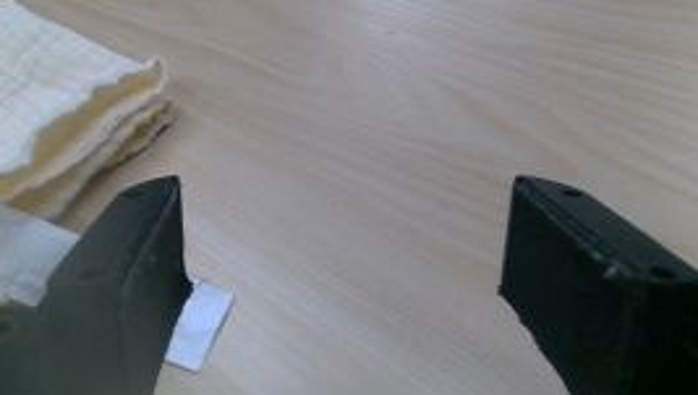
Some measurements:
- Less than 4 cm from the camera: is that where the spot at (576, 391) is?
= no
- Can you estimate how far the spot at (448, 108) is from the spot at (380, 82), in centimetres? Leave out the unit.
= 3.4
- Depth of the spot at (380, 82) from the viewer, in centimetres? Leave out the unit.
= 25.5
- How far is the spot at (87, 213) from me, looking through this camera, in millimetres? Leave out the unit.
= 221
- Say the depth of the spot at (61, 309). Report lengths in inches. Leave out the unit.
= 2.6
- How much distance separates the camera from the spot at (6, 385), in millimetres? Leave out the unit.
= 54
